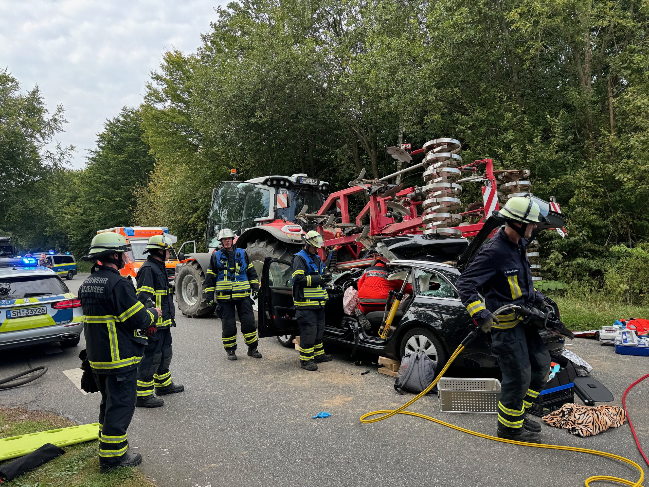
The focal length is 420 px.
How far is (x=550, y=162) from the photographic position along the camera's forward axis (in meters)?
9.98

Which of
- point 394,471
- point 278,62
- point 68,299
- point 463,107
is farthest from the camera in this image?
point 278,62

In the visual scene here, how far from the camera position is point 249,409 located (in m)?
4.44

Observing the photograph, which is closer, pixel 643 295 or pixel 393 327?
pixel 393 327

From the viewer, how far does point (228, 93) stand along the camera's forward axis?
1513cm

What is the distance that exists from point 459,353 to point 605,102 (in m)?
9.45

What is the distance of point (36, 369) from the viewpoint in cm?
596

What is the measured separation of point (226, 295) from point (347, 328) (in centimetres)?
188

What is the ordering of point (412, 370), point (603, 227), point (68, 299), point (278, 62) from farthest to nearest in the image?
1. point (278, 62)
2. point (603, 227)
3. point (68, 299)
4. point (412, 370)

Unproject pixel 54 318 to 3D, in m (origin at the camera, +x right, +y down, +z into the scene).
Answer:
(-4.20, 1.17, 6.57)

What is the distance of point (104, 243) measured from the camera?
132 inches

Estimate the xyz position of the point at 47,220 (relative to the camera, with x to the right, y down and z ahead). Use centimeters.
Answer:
(-2011, -166, 3064)

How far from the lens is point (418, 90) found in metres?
11.2

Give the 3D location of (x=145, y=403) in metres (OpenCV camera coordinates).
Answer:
(-1.97, 1.75, 4.63)

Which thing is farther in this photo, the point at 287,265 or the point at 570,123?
the point at 570,123

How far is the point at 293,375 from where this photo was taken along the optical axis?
18.2 ft

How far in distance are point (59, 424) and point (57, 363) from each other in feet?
9.30

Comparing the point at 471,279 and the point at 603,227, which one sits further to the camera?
the point at 603,227

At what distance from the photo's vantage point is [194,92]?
1772 cm

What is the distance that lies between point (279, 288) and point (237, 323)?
133 inches

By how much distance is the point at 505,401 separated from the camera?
11.5 ft

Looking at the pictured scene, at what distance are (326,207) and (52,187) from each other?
93.1 feet

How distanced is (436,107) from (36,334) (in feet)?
32.7
